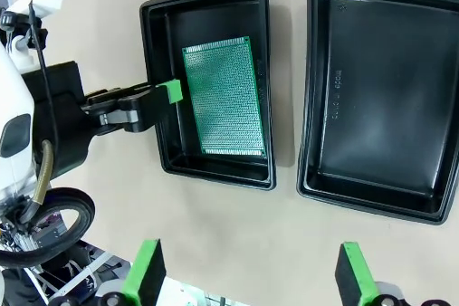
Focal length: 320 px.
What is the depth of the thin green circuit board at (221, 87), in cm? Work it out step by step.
Real size ≈ 12.0 cm
Opposite edges: (215, 42), (232, 154)
Size in the image = √((232 − 215)² + (154 − 42)²) = 113 px
Depth = focal length × real size ÷ size in the image = 320 × 12.0 ÷ 113 = 34.0 cm
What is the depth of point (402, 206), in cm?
25.9
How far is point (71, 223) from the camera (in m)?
0.61
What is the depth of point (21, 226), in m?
0.18
